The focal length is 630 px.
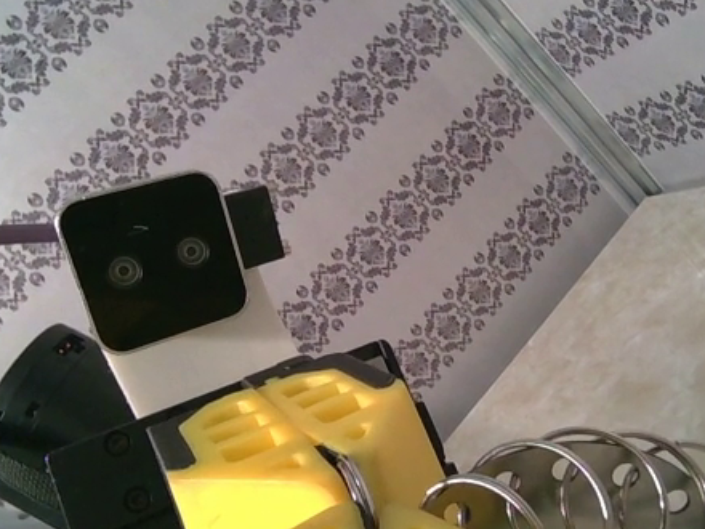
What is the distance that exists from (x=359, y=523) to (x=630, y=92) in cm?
74.7

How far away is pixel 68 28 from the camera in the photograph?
67.7cm

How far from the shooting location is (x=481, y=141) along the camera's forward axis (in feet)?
2.570

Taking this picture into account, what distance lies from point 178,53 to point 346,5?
0.658 feet

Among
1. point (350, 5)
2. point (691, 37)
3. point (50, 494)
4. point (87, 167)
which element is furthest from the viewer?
point (350, 5)

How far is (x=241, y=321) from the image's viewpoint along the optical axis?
0.184 metres

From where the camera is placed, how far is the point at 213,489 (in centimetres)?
10.5

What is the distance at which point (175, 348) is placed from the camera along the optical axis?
0.178 m

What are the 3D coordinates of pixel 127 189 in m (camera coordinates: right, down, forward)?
(-0.059, -0.019, 0.169)

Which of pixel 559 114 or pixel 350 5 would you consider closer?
pixel 350 5

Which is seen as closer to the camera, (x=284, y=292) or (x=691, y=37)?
(x=691, y=37)

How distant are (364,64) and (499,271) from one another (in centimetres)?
29.7

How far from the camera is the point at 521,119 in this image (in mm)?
796

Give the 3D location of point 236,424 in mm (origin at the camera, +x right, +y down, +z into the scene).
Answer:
(-25, 34, 133)

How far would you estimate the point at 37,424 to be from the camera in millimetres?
226

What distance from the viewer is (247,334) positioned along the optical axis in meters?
0.185

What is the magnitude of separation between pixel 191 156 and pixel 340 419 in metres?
0.627
